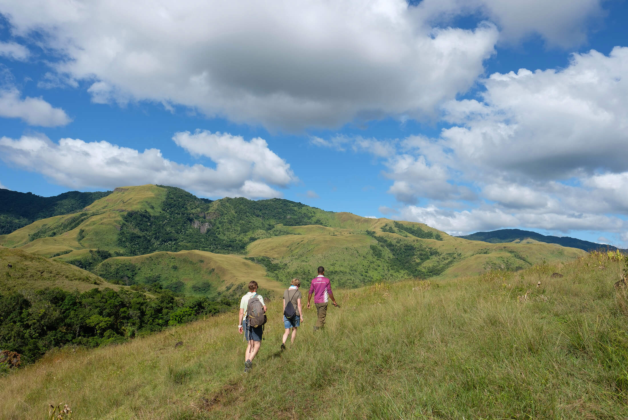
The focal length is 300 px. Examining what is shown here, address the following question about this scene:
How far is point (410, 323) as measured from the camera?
645cm

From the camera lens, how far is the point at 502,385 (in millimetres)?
3480

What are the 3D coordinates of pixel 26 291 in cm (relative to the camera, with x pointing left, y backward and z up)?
(2254, -2325, -637)

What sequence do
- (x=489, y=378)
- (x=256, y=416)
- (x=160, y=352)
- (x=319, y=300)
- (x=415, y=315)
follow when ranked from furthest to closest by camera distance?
(x=160, y=352), (x=319, y=300), (x=415, y=315), (x=256, y=416), (x=489, y=378)

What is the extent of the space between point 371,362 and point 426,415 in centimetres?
203

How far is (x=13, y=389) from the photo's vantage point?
8.64 m

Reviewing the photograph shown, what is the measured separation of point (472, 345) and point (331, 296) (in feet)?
15.3

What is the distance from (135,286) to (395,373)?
43.8 meters

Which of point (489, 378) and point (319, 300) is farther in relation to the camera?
point (319, 300)

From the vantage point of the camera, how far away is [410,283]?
48.3 feet

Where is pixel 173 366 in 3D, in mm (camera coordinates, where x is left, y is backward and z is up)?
(3560, -7520, -3966)

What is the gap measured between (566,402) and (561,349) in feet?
5.00

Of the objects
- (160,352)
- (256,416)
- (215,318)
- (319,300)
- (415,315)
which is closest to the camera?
(256,416)

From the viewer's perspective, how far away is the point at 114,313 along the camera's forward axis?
23.9 m

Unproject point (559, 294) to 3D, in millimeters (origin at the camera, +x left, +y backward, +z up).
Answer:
(-5864, -7066, -2018)

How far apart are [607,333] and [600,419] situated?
6.34ft

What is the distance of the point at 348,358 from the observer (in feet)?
18.5

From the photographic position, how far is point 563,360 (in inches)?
151

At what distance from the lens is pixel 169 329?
56.0ft

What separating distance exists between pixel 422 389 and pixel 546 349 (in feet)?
6.34

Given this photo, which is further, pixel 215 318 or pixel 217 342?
pixel 215 318

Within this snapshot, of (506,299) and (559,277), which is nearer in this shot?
(506,299)

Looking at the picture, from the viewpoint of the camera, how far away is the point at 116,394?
21.3 feet
